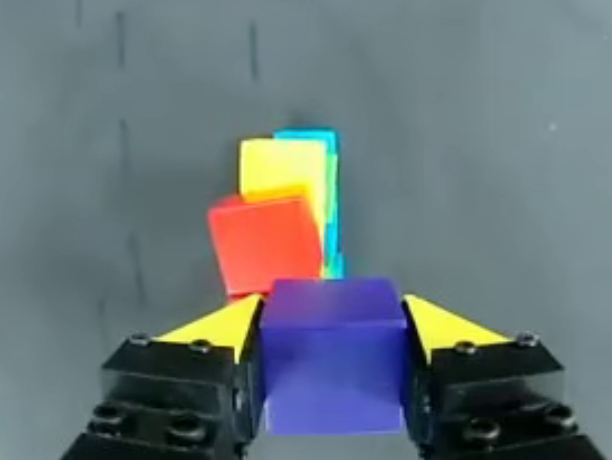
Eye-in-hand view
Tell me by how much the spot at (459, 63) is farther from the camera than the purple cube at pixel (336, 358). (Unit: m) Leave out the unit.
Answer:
0.138
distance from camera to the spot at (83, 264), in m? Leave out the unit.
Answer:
0.288
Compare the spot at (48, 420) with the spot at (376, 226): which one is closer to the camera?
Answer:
spot at (376, 226)
